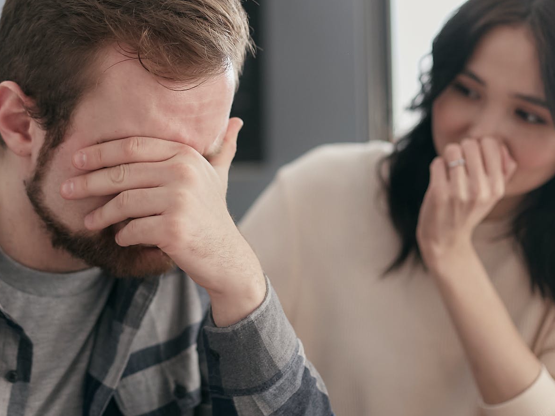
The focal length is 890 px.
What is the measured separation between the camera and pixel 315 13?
105 inches

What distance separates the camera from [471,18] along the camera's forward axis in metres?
1.22

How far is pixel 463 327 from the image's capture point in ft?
3.91

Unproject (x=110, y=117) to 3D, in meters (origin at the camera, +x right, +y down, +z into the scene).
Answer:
(-0.17, -0.09, 0.92)

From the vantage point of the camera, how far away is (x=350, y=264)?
141 cm

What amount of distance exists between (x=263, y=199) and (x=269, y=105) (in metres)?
1.35

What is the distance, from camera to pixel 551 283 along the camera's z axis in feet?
4.20

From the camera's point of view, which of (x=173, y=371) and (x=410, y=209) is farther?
(x=410, y=209)

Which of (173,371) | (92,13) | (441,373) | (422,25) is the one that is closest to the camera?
(92,13)

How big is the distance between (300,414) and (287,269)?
45cm

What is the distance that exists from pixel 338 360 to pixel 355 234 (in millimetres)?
198

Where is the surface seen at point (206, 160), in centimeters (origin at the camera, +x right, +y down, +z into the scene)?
(-8, -5, 96)

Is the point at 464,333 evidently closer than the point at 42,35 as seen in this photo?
No

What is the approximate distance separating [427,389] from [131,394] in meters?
0.48

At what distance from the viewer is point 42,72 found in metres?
0.95

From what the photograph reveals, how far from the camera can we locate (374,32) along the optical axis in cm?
255

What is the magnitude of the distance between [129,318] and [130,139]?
253 mm

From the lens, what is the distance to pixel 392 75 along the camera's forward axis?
8.30 ft

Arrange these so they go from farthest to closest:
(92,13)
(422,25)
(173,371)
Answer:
(422,25), (173,371), (92,13)

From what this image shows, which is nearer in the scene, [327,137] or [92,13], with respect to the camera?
[92,13]

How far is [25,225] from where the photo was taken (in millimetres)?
1027

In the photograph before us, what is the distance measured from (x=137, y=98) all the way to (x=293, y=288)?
597 millimetres

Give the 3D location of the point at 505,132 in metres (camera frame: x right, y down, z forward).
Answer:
(0.31, -0.10, 1.23)
